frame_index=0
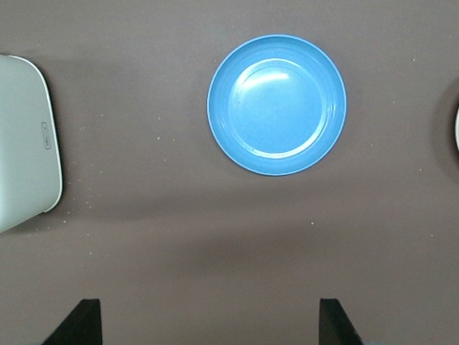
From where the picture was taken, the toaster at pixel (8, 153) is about 427mm away.
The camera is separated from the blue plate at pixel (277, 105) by 543mm.
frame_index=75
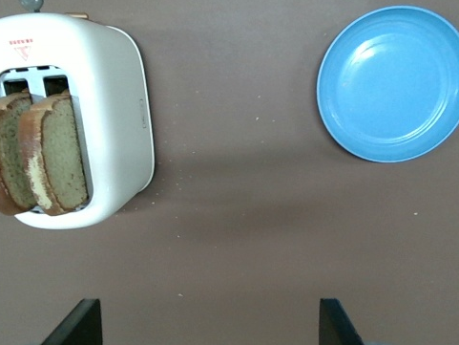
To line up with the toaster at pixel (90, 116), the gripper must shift left.
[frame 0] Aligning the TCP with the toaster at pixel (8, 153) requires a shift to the left.
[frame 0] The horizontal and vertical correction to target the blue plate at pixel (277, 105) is 71mm to the right and 118mm up.
